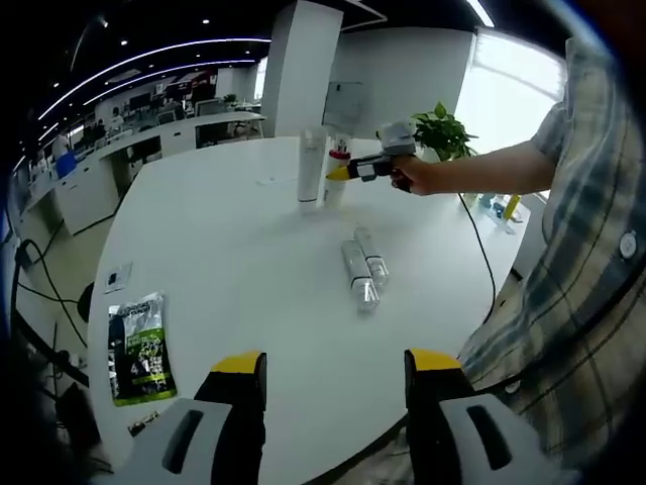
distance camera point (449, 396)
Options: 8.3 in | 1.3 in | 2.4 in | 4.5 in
2.4 in
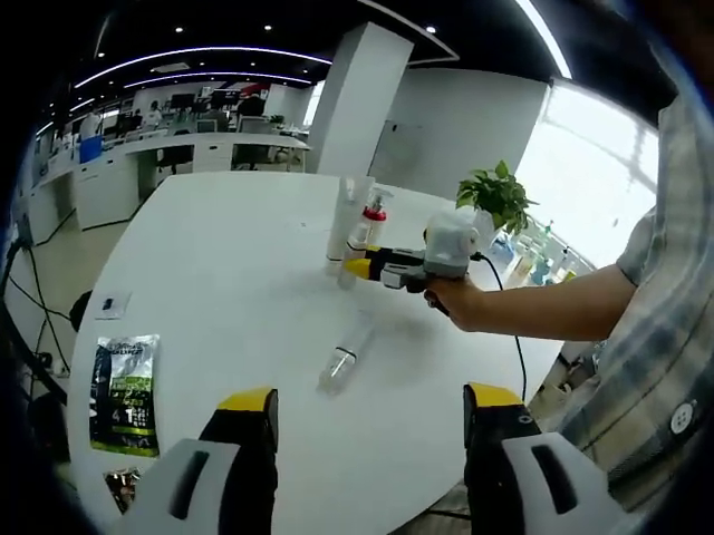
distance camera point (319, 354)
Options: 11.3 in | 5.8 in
11.3 in
